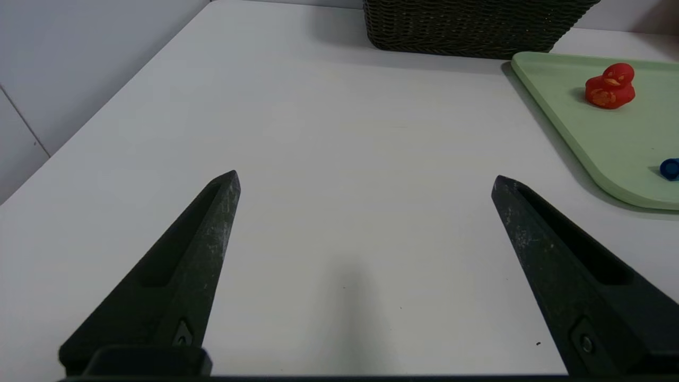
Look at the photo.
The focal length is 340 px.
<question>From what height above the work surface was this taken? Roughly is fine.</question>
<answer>Around 18 centimetres</answer>
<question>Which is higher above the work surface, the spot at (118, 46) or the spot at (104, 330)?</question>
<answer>The spot at (104, 330)</answer>
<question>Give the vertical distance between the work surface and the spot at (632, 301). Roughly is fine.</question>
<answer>Around 11 centimetres</answer>
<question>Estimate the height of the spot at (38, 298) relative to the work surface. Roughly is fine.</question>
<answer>Around 0 centimetres</answer>
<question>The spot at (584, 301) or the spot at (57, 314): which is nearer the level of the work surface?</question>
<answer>The spot at (57, 314)</answer>
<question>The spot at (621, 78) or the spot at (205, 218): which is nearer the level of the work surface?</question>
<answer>The spot at (621, 78)</answer>
